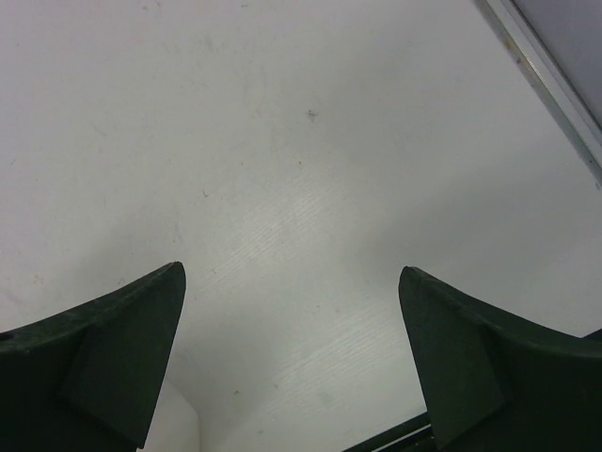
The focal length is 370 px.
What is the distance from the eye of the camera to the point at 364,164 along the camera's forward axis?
371mm

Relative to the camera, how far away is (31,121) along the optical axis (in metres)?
0.454

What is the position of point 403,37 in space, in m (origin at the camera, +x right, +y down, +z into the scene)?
(0.102, -0.182, 0.357)

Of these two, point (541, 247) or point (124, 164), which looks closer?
point (541, 247)

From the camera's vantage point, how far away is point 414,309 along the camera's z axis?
12.9 cm

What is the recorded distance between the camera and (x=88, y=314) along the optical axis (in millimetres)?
90

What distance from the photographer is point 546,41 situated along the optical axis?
1.111 feet

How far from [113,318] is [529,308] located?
367 millimetres

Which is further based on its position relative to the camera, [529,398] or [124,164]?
[124,164]

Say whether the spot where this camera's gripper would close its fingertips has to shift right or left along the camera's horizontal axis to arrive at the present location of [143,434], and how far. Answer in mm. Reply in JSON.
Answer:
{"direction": "left", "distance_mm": 44}

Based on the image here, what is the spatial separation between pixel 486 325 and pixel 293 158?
32.0 centimetres

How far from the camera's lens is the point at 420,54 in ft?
1.163

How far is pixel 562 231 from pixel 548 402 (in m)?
0.339

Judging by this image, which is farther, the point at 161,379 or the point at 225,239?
the point at 225,239

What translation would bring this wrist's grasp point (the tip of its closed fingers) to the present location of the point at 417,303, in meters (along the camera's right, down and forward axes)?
(0.043, 0.008, -0.024)

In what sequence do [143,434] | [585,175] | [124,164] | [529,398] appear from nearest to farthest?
[529,398]
[143,434]
[585,175]
[124,164]

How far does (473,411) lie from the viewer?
0.282 ft

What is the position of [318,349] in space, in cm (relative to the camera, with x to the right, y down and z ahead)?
(2.0, 13.1, 38.8)

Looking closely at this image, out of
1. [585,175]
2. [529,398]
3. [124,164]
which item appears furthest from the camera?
[124,164]

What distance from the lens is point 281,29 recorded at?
0.382 meters

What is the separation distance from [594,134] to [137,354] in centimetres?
40.8

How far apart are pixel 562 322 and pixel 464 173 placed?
0.537ft

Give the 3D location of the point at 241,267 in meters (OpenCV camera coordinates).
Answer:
(-0.063, 0.047, 0.403)

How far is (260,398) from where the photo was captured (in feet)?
1.328

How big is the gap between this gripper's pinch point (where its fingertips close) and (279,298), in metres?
0.254

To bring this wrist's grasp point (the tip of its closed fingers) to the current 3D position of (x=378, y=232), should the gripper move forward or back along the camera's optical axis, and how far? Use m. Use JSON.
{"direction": "forward", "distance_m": 0.221}

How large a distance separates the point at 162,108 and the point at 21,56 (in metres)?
0.208
